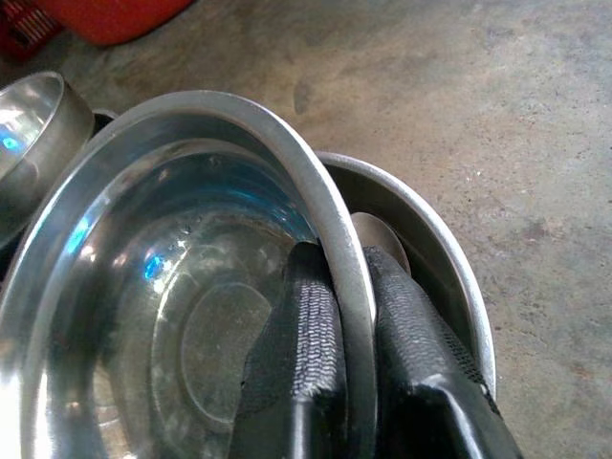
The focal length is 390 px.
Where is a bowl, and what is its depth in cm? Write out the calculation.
Location: (370, 190)
Edge pixels: (411, 270), (454, 237)
Size in pixels = √((454 − 411)² + (270 − 237)²) = 54 px
Physical size ≈ 2.1 cm
Depth = focal length × physical size ÷ size in pixels = 390 × 2.1 ÷ 54 = 15.2 cm
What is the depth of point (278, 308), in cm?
7.1
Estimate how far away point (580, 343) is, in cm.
12.1
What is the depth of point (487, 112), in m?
0.182
